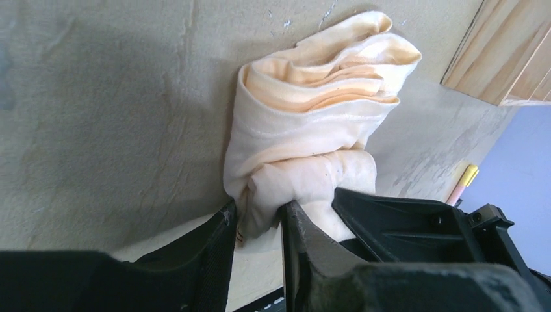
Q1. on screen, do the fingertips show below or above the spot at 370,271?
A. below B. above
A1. B

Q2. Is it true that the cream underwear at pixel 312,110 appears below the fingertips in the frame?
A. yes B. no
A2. B

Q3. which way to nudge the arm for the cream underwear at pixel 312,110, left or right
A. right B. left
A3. A

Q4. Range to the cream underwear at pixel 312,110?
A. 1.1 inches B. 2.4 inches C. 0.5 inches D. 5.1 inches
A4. D

